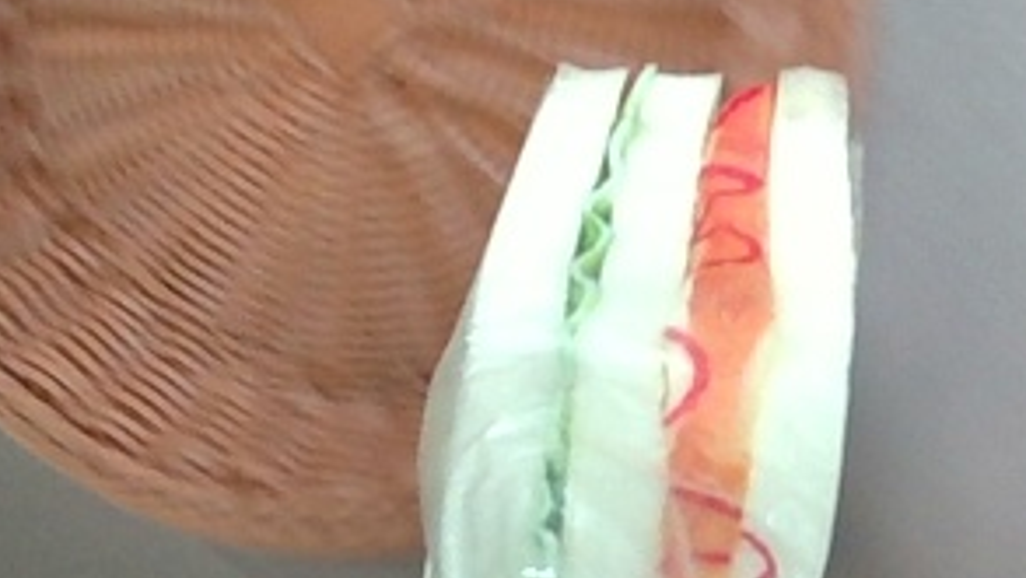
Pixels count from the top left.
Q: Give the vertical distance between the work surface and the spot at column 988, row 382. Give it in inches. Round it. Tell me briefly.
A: Its height is 0 in.
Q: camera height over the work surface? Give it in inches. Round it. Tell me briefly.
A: The camera is at 16 in.
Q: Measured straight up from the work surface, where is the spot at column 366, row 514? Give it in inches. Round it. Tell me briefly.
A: It's 2 in up.
